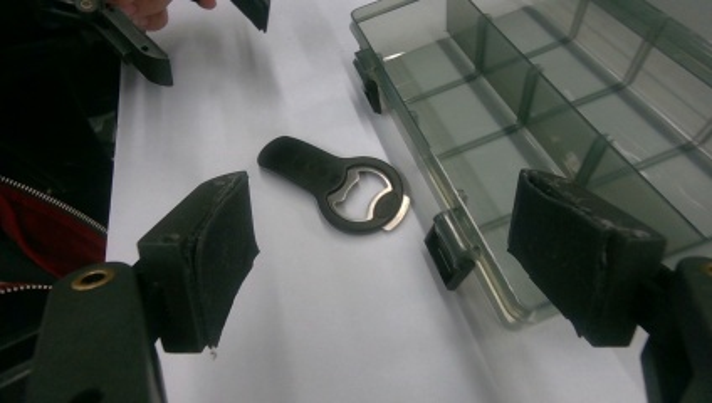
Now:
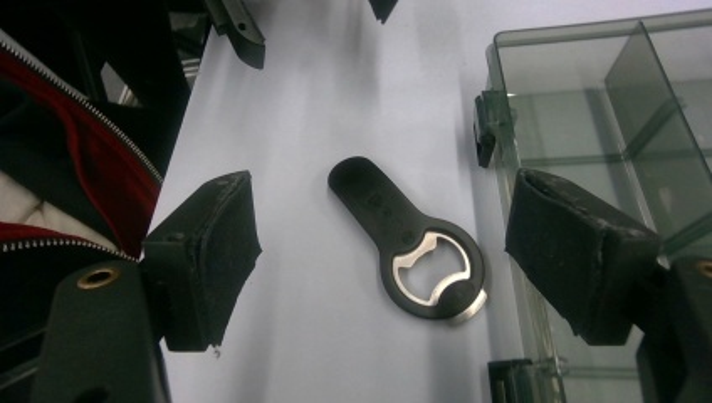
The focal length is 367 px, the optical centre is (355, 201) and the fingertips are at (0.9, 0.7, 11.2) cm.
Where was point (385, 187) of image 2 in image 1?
[306, 150]
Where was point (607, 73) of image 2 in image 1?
[445, 24]
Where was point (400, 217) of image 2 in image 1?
[324, 166]
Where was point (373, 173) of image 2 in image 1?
[294, 144]
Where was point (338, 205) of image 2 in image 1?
[271, 177]
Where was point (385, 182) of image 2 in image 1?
[305, 146]
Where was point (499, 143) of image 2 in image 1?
[381, 87]
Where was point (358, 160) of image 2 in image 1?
[279, 139]
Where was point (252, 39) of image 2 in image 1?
[156, 56]
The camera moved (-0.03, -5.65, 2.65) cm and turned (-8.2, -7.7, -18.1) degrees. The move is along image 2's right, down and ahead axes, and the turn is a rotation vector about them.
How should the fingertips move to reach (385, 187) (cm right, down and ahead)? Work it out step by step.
Match in image 1: (306, 150)
Lens distortion: small
With the camera's turn undone = (306, 150) rotated by (8.2, 7.7, 18.1) degrees = (381, 91)
Shift in y = 91 − 187 = -96 px
Pixels from centre = 91 − 201 = -110 px
Depth = (focal length × move down − pixels from centre × move ahead) ÷ shift = (367 × (-5.65) − (-110) × 2.65) ÷ (-96) = (-2073.55 − (-291.5)) ÷ (-96) = -1782.05 ÷ (-96) = 18.6 cm
Right of the camera = (x − centre x) × depth ÷ focal length = (385 − 355) × 18.6 ÷ 367 = 1.5 cm
Down from the camera = (y − centre y) × depth ÷ focal length = (187 − 201) × 18.6 ÷ 367 = -0.7 cm
From the fingertips = (right, down, depth) − fingertips = (1.5, -0.7, 18.6) − (0.9, 0.7, 11.2) = (0.6, -1.4, 7.4) cm
Between the fingers? no
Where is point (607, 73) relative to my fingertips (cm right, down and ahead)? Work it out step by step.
Match in image 1: (445, 24)
Lens distortion: small
With the camera's turn undone = (445, 24) rotated by (8.2, 7.7, 18.1) degrees = (576, -6)
Shift in y = -6 − 73 = -79 px
Pixels from centre = -6 − 201 = -207 px
Depth = (focal length × move down − pixels from centre × move ahead) ÷ shift = (367 × (-5.65) − (-207) × 2.65) ÷ (-79) = (-2073.55 − (-548.55)) ÷ (-79) = -1525 ÷ (-79) = 19.3 cm
Right of the camera ≈ 13.4 cm
Down from the camera ≈ -6.8 cm
From the fingertips = (right, down, depth) − fingertips = (13.4, -6.8, 19.3) − (0.9, 0.7, 11.2) = (12.5, -7.5, 8.1) cm
Between the fingers? no
